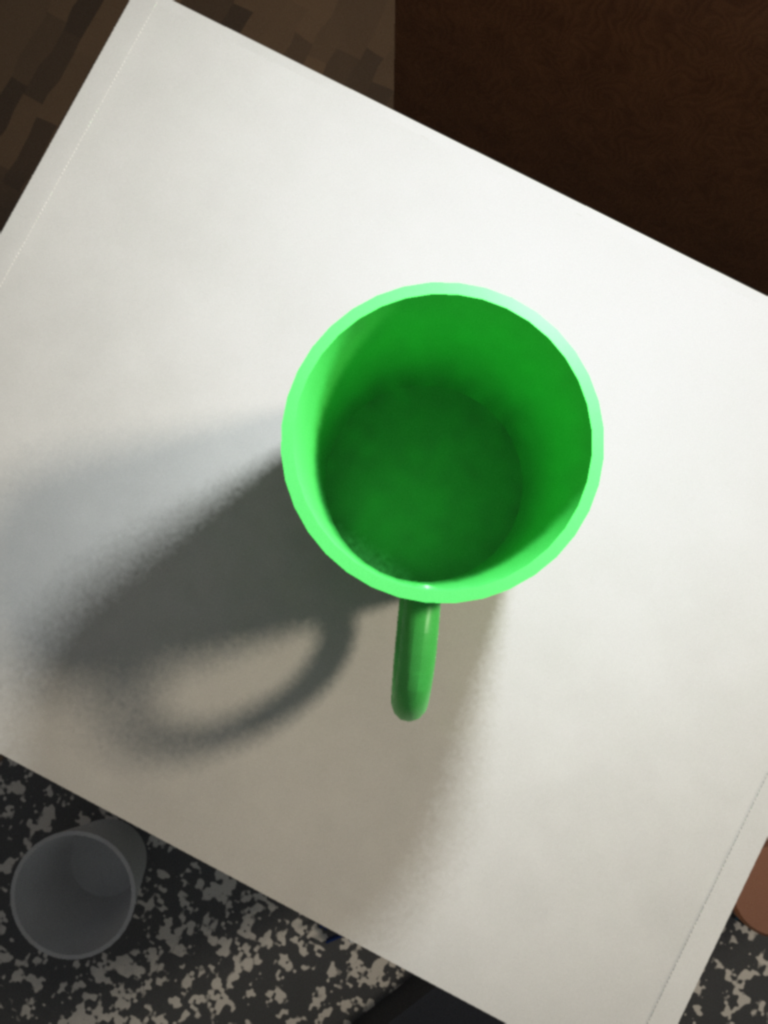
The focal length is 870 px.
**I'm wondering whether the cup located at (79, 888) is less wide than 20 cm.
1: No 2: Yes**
2: Yes

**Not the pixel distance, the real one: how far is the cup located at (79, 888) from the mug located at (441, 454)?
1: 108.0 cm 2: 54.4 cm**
2: 54.4 cm

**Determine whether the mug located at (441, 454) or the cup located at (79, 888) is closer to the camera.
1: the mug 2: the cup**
1: the mug

